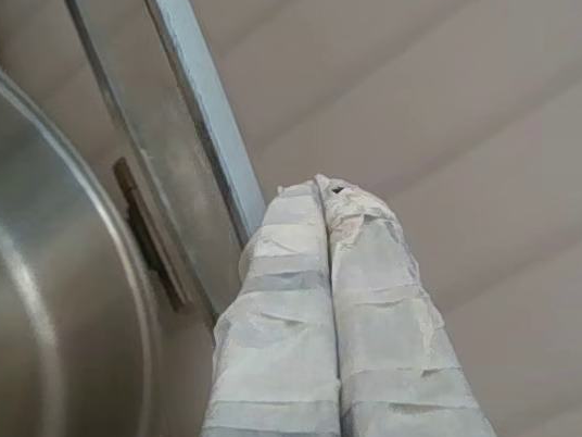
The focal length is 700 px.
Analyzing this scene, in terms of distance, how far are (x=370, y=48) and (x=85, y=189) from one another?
7.60 inches

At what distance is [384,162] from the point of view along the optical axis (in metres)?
0.41

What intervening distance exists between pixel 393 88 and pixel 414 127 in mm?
27

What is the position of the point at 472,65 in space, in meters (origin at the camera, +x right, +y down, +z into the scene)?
(0.100, -0.084, 0.393)

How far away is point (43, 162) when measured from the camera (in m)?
0.42

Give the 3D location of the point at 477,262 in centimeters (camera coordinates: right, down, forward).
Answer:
(10.1, 2.4, 38.4)

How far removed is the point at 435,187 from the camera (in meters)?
0.40

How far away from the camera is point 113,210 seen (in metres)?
0.43

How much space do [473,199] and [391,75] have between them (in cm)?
9.0

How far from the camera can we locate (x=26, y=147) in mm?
418

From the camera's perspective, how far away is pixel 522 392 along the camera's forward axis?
14.40 inches

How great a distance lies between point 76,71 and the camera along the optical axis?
1.731 feet

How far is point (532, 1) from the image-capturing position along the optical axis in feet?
1.25

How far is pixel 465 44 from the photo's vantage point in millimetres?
396

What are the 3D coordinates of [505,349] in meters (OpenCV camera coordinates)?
(0.113, 0.070, 0.373)
